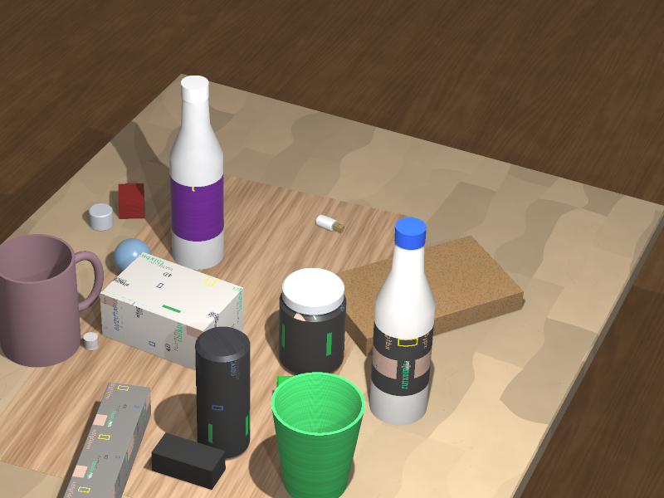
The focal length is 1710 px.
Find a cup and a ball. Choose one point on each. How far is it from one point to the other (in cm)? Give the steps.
Cup: pixel (317, 412), depth ≈ 168.3 cm
Ball: pixel (129, 252), depth ≈ 191.8 cm
Offset in the image plane ≈ 26.5 cm
Depth offset = 191.8 - 168.3 = 23.5 cm
Straight-line distance = sqrt(offset in the image plane^2 + depth offset^2) = sqrt(26.5^2 + 23.5^2) = 35.4 cm
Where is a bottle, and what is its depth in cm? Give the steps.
Position in the image: (197, 183)
Edge pixels: (169, 173), (222, 172)
Apparent span = sqrt((222 - 169)^2 + (173 - 172)^2) = 53 px
Real span ≈ 5.9 cm
Distance = focal length * real span / apparent span = 1710 * 5.9 / 53 = 190.4 cm
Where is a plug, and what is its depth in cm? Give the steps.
Position in the image: (329, 223)
Edge pixels: (317, 219), (343, 229)
Apparent span = sqrt((343 - 317)^2 + (229 - 219)^2) = 28 px
Real span ≈ 3.3 cm
Distance = focal length * real span / apparent span = 1710 * 3.3 / 28 = 201.5 cm
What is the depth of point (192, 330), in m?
1.787
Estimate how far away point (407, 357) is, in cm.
170.5
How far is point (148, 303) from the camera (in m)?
1.812
